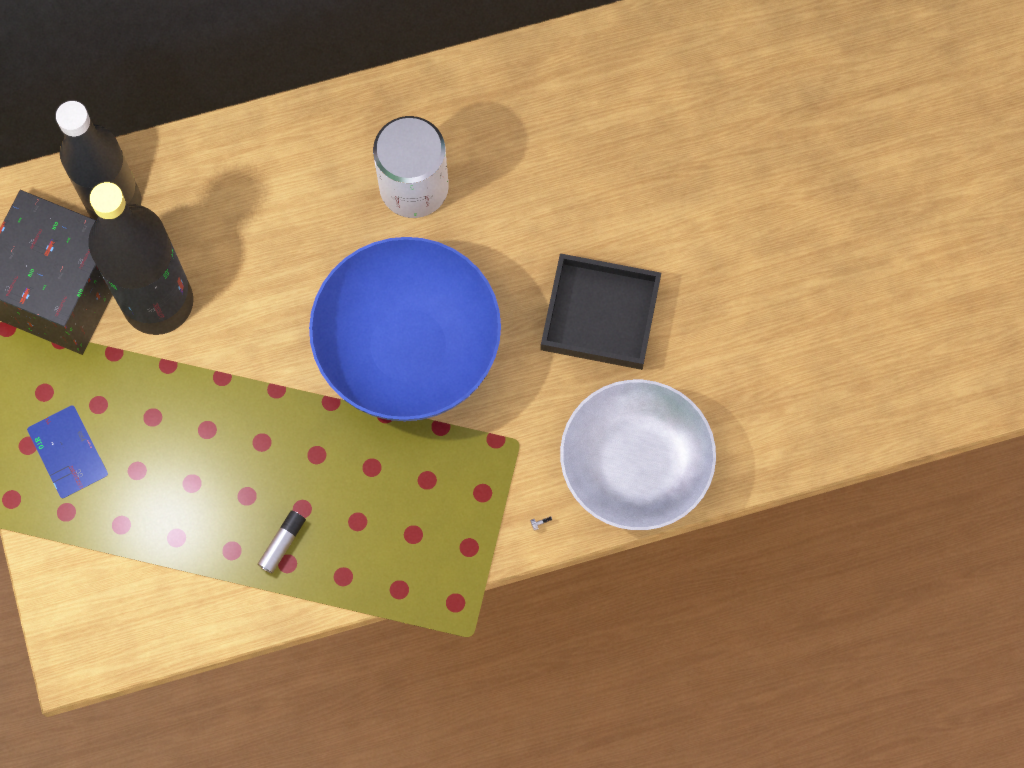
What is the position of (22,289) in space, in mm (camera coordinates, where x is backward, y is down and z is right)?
(-2271, -95, -494)

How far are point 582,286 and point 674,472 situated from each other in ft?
0.730

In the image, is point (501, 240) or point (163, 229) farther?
point (501, 240)

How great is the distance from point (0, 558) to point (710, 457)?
123.5cm

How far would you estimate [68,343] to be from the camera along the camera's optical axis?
2.327 metres

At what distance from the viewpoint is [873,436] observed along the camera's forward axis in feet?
7.626

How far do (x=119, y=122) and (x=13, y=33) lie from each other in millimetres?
291

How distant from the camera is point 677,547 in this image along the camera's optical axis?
3.104 meters

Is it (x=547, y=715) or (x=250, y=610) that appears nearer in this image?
(x=250, y=610)

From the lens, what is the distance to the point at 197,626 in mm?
2273

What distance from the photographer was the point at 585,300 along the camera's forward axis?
236.5 centimetres

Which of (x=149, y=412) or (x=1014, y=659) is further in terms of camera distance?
(x=1014, y=659)

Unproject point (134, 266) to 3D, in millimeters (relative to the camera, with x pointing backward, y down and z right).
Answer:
(-2173, -114, -365)

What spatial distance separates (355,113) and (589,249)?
296 mm

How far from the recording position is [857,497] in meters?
3.123

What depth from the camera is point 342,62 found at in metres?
2.685

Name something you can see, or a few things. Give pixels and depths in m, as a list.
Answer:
- box (50, 273): 2.275 m
- bottle (92, 156): 2.238 m

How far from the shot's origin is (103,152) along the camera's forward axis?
7.368 feet
